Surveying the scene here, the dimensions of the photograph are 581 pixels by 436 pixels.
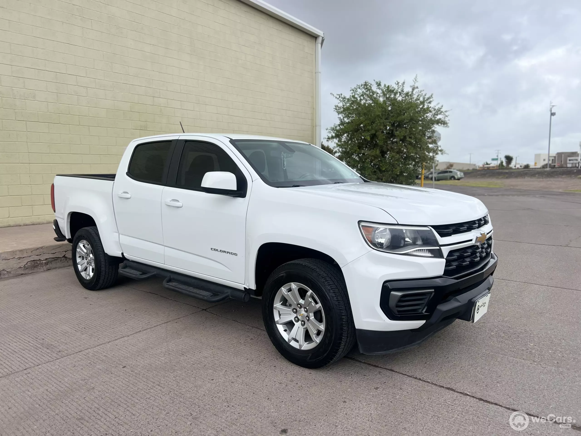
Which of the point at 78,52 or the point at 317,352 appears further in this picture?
the point at 78,52

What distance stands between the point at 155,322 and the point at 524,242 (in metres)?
7.22

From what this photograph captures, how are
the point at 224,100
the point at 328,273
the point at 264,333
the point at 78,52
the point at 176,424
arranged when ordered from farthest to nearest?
the point at 224,100, the point at 78,52, the point at 264,333, the point at 328,273, the point at 176,424

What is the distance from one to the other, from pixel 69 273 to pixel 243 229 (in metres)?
4.11

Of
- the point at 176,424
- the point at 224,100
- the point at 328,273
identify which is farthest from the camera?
the point at 224,100

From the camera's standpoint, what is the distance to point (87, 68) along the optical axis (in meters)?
9.16

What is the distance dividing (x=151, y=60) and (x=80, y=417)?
30.9 ft

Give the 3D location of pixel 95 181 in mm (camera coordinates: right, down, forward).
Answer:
(-2398, -454, 5129)

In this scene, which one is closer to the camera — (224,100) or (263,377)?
(263,377)

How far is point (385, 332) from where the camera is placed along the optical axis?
291 cm

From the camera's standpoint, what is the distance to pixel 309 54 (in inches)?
585

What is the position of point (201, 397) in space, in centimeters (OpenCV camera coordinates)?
(-62, 125, 290)

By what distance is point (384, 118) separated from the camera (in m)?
12.6

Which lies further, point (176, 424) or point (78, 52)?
point (78, 52)

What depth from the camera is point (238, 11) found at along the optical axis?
40.5 ft

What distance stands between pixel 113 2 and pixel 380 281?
31.9ft

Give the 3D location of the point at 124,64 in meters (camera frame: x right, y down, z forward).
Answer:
(-3.89, -3.60, 9.78)

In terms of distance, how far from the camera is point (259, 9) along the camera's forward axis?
42.2ft

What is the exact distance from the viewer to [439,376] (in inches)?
124

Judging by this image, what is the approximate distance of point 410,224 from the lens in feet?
9.46

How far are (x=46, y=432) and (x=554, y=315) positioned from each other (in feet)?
15.0

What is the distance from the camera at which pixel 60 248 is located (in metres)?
6.64

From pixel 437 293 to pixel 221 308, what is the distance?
262 centimetres
